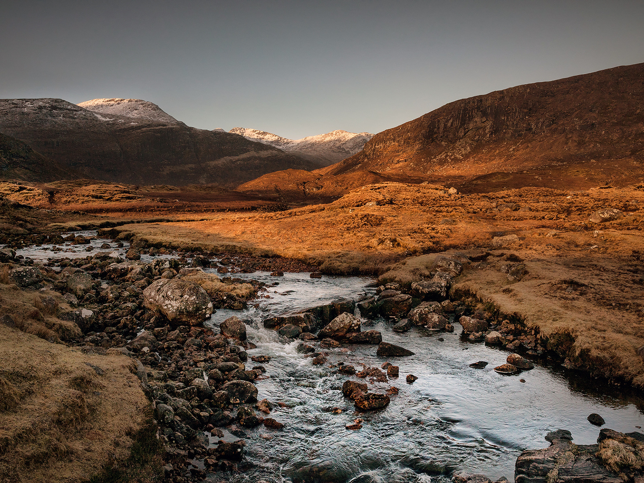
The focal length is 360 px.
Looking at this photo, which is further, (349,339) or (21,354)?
(349,339)

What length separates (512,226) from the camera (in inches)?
1178

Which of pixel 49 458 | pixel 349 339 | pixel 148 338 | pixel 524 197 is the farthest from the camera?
pixel 524 197

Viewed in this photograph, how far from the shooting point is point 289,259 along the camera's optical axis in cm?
2694

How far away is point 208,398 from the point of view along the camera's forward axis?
837 cm

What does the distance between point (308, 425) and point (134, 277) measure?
14.0 meters

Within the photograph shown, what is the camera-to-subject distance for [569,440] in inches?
306

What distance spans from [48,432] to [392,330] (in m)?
11.7

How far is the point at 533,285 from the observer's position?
52.9 ft

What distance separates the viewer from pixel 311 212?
41.4m

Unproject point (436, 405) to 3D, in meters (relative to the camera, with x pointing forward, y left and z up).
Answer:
(9.19, -2.82, -4.08)

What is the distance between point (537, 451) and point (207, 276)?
50.5 ft

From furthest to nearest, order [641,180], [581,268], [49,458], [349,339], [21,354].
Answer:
[641,180] → [581,268] → [349,339] → [21,354] → [49,458]

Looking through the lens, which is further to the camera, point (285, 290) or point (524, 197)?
point (524, 197)

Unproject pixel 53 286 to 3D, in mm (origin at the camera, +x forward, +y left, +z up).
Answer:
(14424, 11182, -1900)

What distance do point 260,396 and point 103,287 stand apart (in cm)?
1173

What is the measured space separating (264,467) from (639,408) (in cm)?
895

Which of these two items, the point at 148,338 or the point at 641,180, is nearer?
the point at 148,338

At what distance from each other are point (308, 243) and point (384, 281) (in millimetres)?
10811

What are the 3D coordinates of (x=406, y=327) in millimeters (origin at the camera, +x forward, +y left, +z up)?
(14459, -3272, -3365)

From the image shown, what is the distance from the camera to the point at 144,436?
574 cm

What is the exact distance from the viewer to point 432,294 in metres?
17.8

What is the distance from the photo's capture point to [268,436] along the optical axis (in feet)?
25.1
